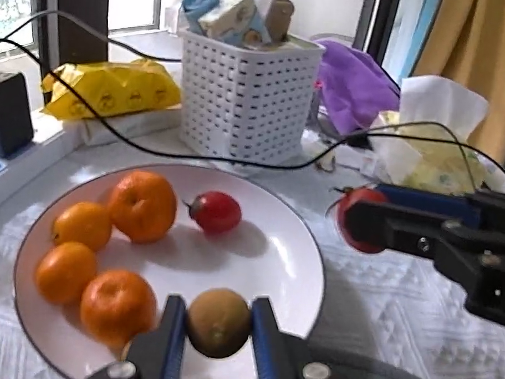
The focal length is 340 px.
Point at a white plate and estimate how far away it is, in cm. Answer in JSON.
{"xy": [271, 256], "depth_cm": 21.5}
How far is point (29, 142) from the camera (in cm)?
26.4
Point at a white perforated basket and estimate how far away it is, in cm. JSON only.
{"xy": [246, 101], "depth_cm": 24.4}
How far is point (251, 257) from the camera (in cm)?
21.7
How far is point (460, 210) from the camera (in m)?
0.133
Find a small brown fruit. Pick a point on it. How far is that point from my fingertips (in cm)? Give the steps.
Where the fingertips would meet: at (215, 311), depth: about 13.1 cm
Small brown fruit: at (219, 316), depth: about 10.7 cm
Forward = object depth - fingertip depth = 10.7 - 13.1 = -2.4 cm
Right of the fingertips: about 0.1 cm
Down from the fingertips: about -0.5 cm
Total distance = sqrt(forward^2 + right^2 + down^2) = sqrt((-2.4)^2 + 0.1^2 + (-0.5)^2) = 2.5 cm
